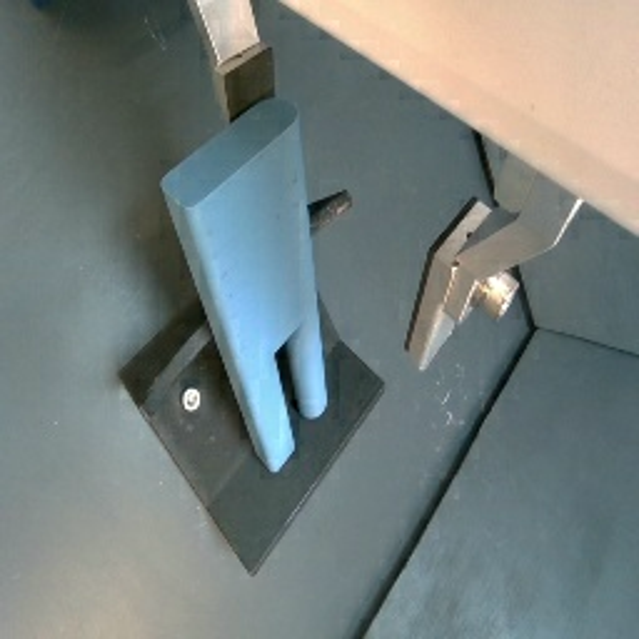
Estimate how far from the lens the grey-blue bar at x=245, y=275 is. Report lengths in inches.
Looks like 5.8 inches.

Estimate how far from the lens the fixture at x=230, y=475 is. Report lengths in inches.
Looks like 9.2 inches.

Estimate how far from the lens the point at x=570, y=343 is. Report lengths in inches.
Looks like 15.7 inches.

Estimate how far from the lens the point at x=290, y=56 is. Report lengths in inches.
Looks like 10.1 inches.

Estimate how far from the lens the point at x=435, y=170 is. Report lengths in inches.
Looks like 13.1 inches.

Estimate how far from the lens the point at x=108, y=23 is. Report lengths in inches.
Looks like 7.9 inches.

